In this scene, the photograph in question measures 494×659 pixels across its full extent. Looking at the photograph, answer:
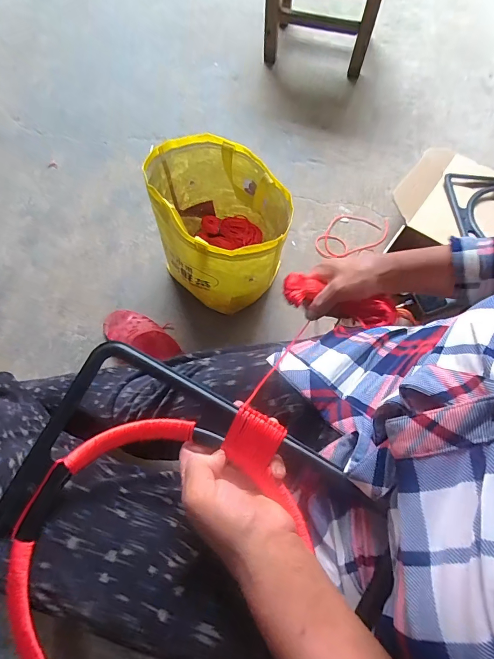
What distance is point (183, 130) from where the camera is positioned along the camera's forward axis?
1007 millimetres

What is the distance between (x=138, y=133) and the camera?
0.99 metres

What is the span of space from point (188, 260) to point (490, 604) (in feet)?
1.93

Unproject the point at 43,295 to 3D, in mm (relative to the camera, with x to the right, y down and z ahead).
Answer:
(-471, -78, 832)

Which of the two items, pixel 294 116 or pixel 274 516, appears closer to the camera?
pixel 274 516

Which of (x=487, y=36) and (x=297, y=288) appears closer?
(x=297, y=288)

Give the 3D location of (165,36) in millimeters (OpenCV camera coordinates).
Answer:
(-238, -851, 1060)

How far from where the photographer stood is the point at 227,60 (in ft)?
3.39

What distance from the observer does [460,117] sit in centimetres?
95.4

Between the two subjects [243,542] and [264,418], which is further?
[264,418]

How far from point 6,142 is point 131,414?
3.062ft

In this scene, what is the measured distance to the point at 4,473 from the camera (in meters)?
0.39

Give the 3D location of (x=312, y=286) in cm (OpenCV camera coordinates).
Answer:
(8.7, -5.7, 47.9)

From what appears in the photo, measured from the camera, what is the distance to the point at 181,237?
0.60 meters

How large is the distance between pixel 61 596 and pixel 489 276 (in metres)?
0.53

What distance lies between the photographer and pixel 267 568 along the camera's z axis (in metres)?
0.26

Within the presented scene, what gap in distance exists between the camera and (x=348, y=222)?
2.874 ft

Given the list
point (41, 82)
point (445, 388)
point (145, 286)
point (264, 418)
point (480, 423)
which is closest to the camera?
point (480, 423)

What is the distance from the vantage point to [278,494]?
312mm

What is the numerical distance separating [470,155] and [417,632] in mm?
1047

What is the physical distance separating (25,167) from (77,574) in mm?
1022

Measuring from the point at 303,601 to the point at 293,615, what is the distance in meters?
0.01

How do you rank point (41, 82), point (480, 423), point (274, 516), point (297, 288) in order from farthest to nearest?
point (41, 82), point (297, 288), point (274, 516), point (480, 423)
